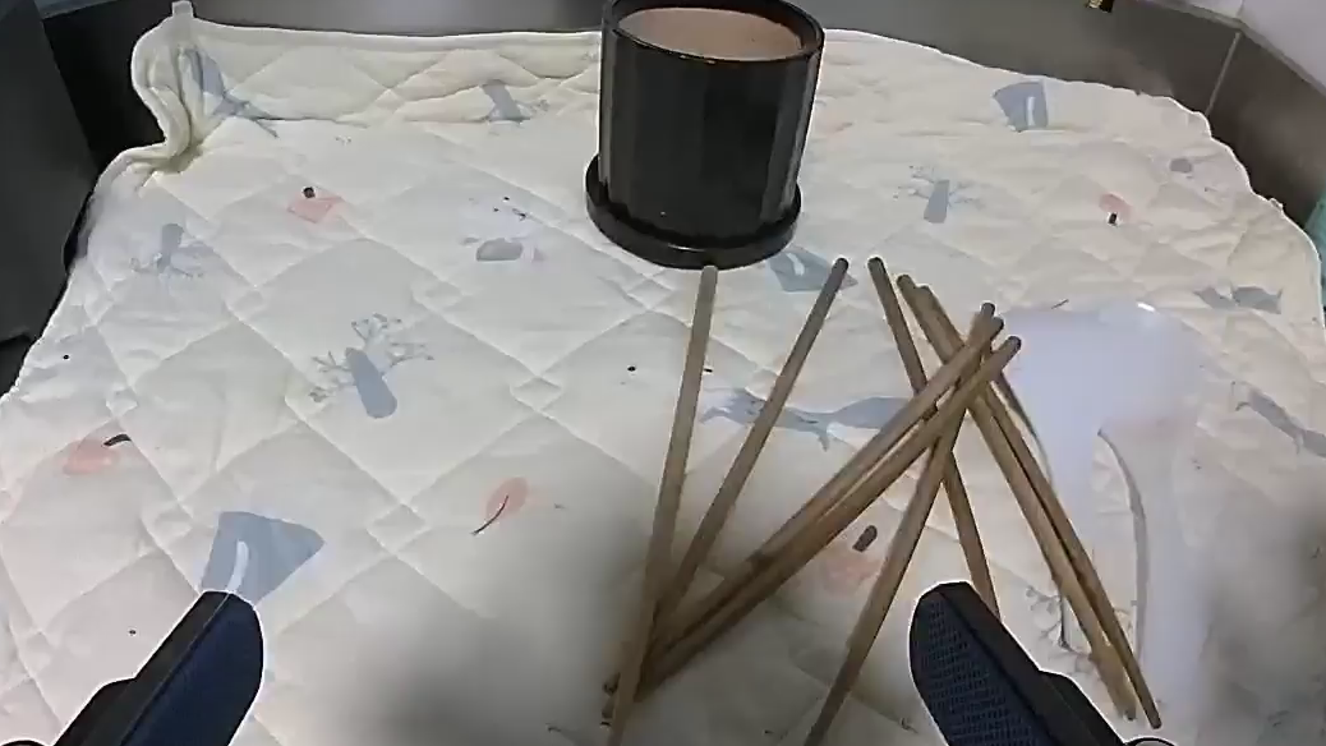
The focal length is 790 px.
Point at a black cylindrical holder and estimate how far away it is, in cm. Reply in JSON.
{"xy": [705, 67], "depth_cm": 30.5}
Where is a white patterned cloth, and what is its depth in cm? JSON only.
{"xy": [350, 372], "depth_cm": 33.0}
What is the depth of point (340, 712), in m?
0.23
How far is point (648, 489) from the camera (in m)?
0.29
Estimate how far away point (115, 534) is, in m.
0.27
